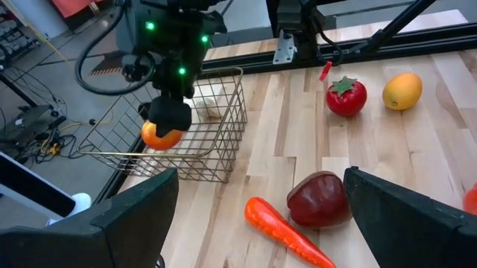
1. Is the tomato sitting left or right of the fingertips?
right
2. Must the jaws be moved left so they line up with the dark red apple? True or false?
false
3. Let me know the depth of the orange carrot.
328 millimeters
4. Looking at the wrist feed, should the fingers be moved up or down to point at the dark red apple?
down
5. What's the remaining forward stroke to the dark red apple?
161 millimeters
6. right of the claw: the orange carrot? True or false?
true
